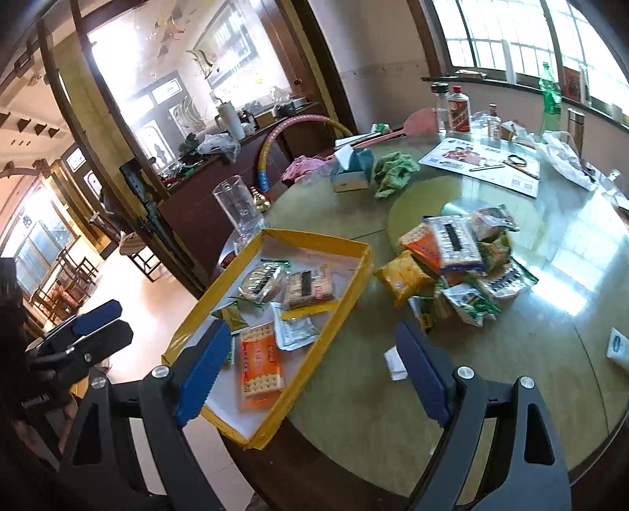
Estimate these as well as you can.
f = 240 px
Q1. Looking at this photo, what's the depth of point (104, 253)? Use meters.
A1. Roughly 3.465 m.

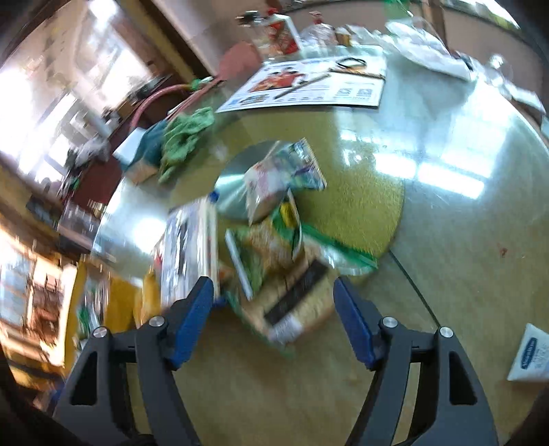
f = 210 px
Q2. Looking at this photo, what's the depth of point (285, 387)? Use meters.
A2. Roughly 0.150 m.

